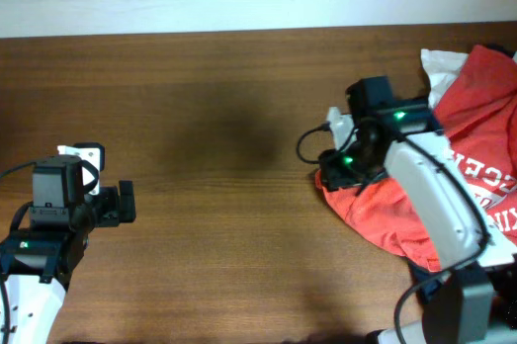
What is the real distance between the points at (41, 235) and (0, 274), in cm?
5.8
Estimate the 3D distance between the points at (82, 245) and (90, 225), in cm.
6.7
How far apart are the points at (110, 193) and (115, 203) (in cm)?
1.7
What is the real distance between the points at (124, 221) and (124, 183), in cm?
6.2
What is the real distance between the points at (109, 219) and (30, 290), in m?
0.21
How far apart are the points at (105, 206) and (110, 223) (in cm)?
2.9
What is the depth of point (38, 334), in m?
0.47
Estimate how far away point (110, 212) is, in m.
0.69
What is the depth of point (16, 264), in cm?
50.2
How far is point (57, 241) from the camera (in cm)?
51.8
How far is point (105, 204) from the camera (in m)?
0.69
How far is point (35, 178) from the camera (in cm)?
54.9
